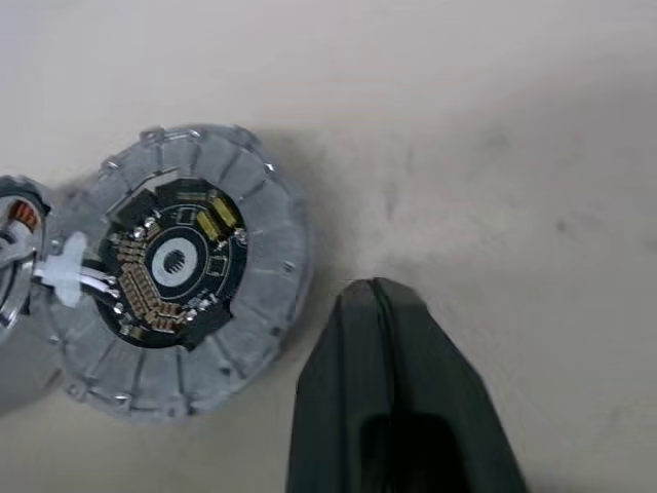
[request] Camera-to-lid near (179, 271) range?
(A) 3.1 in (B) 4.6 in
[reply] (B) 4.6 in
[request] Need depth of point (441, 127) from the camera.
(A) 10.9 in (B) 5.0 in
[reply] (B) 5.0 in
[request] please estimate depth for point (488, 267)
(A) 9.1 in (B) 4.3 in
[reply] (B) 4.3 in
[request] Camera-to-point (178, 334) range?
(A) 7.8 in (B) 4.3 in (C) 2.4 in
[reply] (B) 4.3 in
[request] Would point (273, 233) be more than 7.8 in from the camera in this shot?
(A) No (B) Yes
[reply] (A) No
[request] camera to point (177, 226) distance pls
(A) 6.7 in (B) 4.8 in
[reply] (B) 4.8 in
